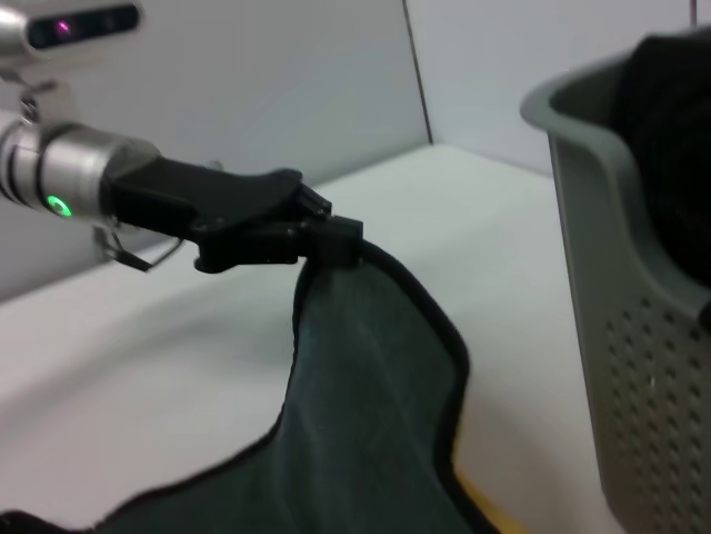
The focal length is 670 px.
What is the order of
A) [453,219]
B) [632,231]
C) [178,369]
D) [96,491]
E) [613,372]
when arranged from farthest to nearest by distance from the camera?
[453,219], [178,369], [96,491], [613,372], [632,231]

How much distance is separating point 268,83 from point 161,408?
1.382ft

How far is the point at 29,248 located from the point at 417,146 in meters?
0.46

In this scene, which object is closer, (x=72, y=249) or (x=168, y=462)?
(x=168, y=462)

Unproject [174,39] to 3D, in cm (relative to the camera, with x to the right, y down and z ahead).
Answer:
(-19.4, -23.7, 70.1)

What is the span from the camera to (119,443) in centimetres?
44.0

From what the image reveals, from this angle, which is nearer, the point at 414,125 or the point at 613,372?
the point at 613,372

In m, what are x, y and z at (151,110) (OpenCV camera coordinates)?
(-0.223, -0.166, 0.714)

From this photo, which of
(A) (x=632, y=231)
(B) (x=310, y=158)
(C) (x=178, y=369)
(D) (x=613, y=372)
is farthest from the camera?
(B) (x=310, y=158)

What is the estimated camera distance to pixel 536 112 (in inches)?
8.53

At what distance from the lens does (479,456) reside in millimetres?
358

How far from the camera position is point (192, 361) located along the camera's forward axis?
1.681 ft

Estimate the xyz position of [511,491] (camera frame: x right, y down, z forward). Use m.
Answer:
(0.073, 0.109, 0.333)

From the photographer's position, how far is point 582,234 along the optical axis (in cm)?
22.3

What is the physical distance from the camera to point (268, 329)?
0.53 m

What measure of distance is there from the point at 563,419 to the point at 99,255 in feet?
1.71

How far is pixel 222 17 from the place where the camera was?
71.3 centimetres

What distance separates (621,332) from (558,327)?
0.23m

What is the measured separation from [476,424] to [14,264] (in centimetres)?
53.0

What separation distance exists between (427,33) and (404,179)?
168 millimetres

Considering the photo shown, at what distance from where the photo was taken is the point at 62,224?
69.9 centimetres

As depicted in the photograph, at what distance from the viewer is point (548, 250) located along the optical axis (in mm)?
544

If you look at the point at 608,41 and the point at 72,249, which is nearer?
the point at 608,41
